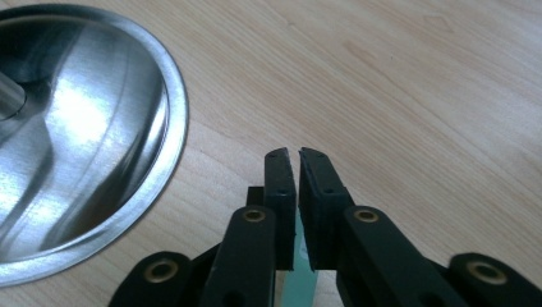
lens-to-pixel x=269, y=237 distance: 6.1 centimetres
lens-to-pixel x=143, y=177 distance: 13.1 centimetres
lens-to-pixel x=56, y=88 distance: 14.2 centimetres
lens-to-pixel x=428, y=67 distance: 17.2 centimetres
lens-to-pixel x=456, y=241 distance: 13.6 centimetres
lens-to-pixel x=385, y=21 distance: 18.3 centimetres
